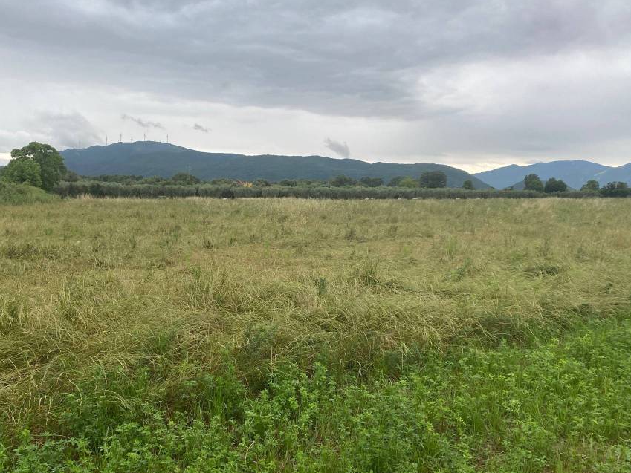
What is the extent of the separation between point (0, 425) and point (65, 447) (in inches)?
24.0

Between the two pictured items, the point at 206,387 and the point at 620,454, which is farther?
the point at 206,387

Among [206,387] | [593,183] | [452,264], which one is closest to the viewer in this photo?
[206,387]

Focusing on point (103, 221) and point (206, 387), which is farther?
point (103, 221)

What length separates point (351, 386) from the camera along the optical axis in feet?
13.1

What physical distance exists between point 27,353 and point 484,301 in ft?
20.4

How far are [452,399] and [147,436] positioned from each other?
2732 mm

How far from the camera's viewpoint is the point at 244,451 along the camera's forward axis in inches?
125

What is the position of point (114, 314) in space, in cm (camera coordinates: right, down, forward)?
(-260, 101, 501)

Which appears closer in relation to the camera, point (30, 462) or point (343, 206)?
point (30, 462)

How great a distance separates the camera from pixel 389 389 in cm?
404

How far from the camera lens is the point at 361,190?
5098 cm

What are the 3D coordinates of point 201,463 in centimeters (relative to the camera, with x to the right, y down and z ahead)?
(-81, 160, 276)

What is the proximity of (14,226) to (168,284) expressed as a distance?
9.58 m

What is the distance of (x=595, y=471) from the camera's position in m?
2.96

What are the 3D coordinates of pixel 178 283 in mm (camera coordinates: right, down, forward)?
(-2344, 798, 6639)

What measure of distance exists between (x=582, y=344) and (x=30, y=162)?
49.2m

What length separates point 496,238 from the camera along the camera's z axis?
1348 centimetres

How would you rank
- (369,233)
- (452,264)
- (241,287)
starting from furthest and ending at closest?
(369,233), (452,264), (241,287)

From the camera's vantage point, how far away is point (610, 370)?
452 centimetres

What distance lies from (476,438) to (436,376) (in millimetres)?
1044

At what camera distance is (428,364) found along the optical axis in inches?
186

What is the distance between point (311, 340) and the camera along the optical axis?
16.1ft
